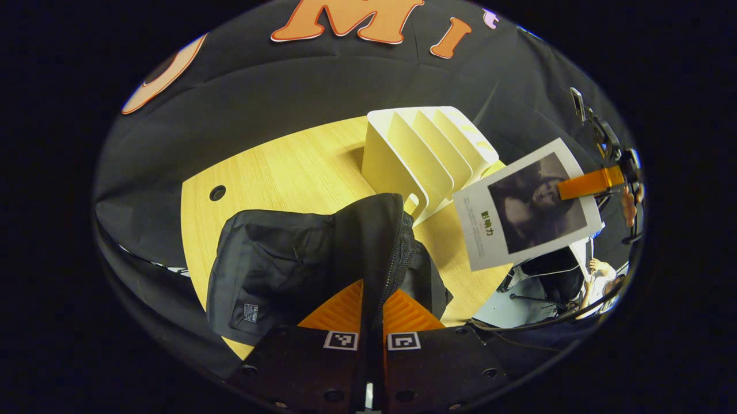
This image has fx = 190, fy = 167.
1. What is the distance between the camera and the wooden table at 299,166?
~49.8 centimetres.
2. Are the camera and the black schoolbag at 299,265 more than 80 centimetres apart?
No.
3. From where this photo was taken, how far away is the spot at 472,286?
~37.2 centimetres.
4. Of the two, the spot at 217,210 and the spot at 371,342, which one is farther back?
The spot at 217,210.
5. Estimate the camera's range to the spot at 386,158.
~36.3 centimetres.
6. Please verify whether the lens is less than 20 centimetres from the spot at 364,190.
No.
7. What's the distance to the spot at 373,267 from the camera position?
~12.5 centimetres.
